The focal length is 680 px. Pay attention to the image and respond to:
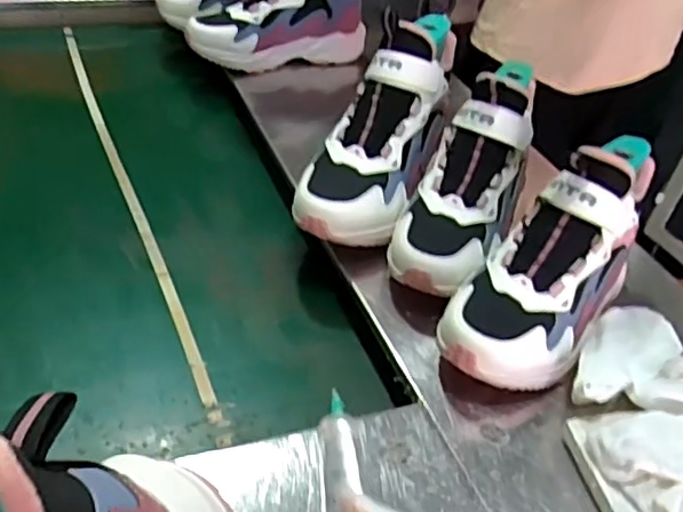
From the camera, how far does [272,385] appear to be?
0.525m

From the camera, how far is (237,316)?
0.573m

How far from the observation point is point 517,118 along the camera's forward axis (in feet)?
1.874

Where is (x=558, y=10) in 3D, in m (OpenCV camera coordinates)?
(0.278, -0.316, 0.919)

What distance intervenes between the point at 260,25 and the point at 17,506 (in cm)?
72.1

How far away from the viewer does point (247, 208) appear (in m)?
0.700

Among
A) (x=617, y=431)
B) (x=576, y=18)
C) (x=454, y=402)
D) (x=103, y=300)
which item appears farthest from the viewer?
(x=576, y=18)

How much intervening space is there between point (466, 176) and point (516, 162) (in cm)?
5.1

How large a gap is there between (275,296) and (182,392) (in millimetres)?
131

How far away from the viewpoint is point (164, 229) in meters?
0.649

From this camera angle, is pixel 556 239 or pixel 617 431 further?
pixel 556 239

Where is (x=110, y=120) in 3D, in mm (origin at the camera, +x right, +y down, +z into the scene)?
(-273, -159, 792)

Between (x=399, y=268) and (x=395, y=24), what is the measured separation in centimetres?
21.1

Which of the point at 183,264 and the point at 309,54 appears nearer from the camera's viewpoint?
the point at 183,264

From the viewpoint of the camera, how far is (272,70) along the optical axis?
862 millimetres

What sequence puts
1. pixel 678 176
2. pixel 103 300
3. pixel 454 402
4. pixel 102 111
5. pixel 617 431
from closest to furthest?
pixel 617 431
pixel 454 402
pixel 103 300
pixel 102 111
pixel 678 176

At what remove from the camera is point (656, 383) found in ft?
1.569

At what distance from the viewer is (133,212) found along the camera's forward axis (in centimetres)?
66.1

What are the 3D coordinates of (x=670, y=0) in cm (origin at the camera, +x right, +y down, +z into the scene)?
(44.0, -34.3, 96.8)

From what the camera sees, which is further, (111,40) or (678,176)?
(678,176)

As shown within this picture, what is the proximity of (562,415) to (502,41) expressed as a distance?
63.6 centimetres

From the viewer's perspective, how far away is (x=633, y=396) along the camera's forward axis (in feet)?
1.580

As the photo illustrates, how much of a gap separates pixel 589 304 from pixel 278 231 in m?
0.296
